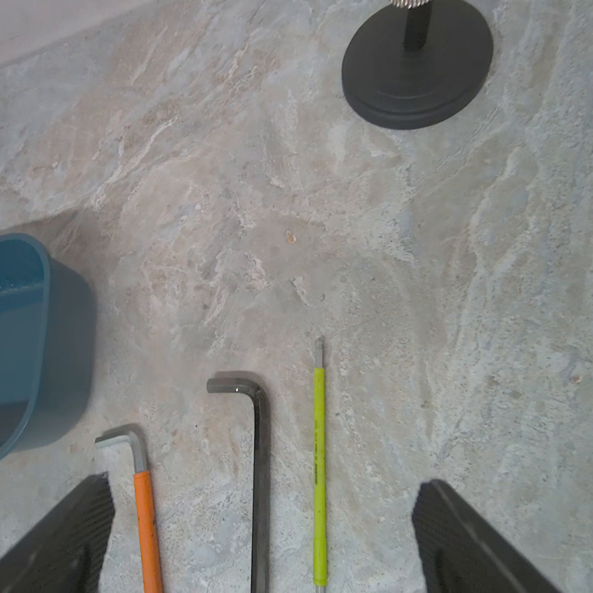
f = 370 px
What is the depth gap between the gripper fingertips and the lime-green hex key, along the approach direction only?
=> 16.1 cm.
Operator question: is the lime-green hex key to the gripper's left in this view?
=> Nope.
